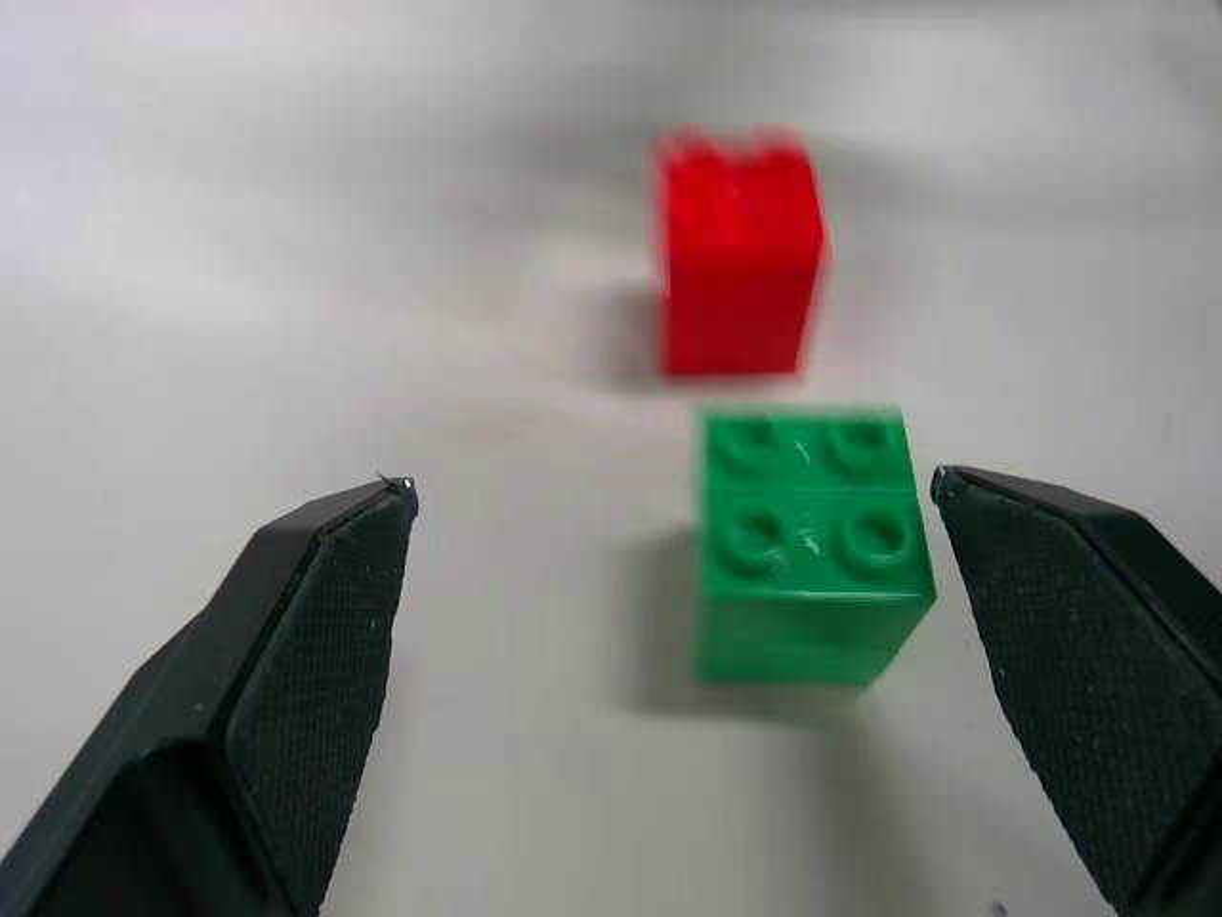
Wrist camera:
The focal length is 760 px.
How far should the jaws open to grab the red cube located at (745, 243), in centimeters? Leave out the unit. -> 2.7
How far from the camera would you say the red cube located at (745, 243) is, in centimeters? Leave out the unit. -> 13.2
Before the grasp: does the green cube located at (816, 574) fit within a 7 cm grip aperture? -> yes
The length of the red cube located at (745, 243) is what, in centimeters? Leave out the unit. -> 4.4
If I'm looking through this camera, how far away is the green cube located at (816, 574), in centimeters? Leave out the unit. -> 9.9
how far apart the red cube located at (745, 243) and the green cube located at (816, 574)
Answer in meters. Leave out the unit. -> 0.063
